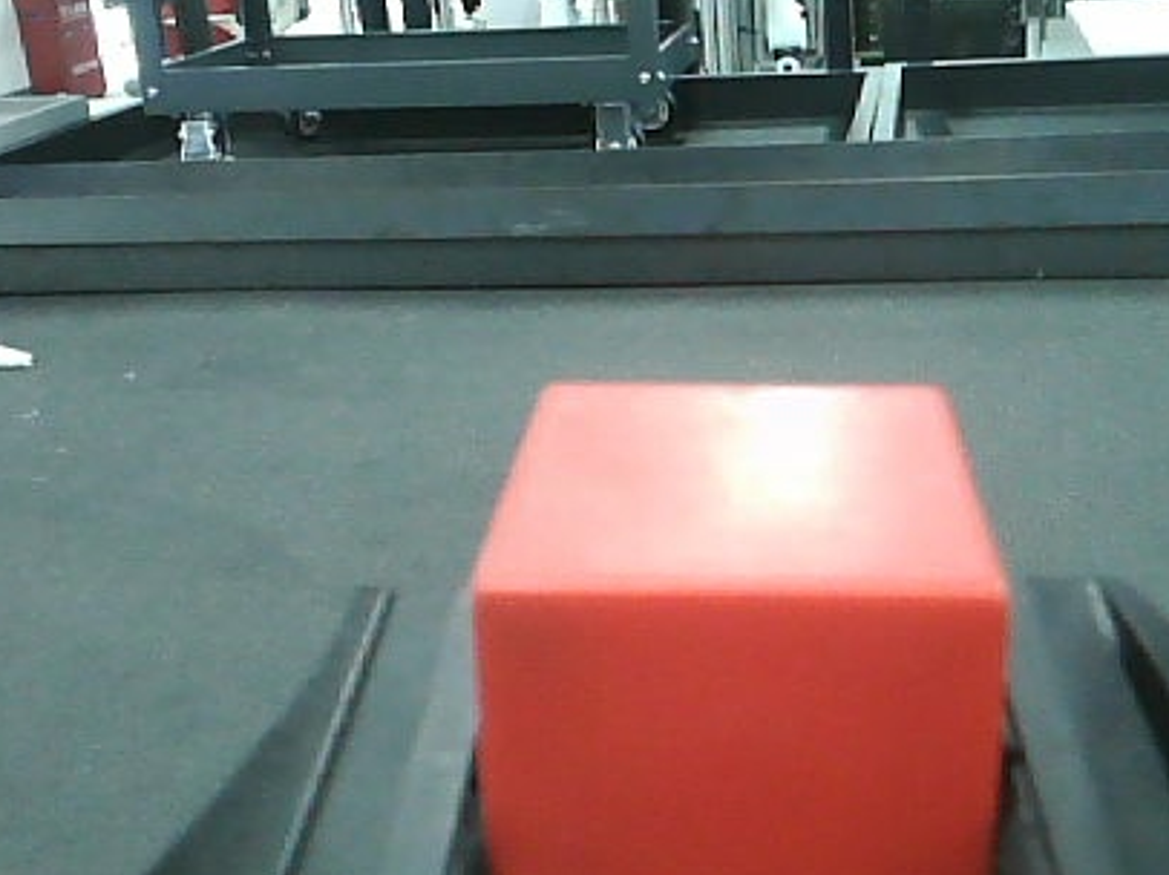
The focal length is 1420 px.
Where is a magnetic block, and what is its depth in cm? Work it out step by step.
Position in the image: (744, 597)
Endpoints: (482, 702), (1003, 702)
Size in the image = 1003 - 482 = 521 px
Actual size: about 3.2 cm
Distance = focal length * actual size / size in the image = 1420 * 3.2 / 521 = 8.7 cm
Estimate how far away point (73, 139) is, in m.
1.828
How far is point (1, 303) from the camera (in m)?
1.118
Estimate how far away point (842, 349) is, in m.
0.922
